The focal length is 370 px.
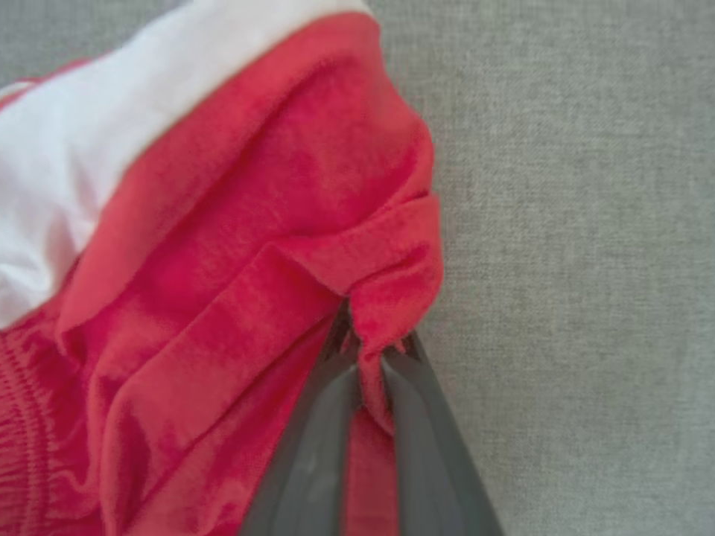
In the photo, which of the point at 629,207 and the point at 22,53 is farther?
the point at 22,53

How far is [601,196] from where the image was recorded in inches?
3.82

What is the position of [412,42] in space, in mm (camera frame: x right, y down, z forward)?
(16, -64, 102)

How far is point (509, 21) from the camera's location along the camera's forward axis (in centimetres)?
9.8

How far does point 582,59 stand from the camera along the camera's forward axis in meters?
0.096

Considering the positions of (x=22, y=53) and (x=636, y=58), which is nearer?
(x=636, y=58)

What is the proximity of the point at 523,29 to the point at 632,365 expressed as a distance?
10.1 centimetres

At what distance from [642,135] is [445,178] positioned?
0.056m

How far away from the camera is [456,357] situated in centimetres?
10.6

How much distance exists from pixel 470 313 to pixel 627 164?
6.1 cm

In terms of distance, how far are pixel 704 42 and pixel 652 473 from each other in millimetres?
128

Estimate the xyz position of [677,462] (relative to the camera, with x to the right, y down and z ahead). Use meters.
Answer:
(0.097, 0.060, 0.101)

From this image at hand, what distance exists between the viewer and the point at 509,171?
0.100m

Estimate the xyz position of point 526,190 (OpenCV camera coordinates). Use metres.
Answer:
(0.047, -0.022, 0.099)

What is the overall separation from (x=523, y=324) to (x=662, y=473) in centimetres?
6.5

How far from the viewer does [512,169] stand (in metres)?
0.100

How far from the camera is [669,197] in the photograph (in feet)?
0.310

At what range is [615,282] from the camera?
3.86 inches

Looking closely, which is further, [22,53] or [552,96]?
[22,53]

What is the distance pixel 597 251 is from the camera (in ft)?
0.322

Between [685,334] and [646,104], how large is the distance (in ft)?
0.218
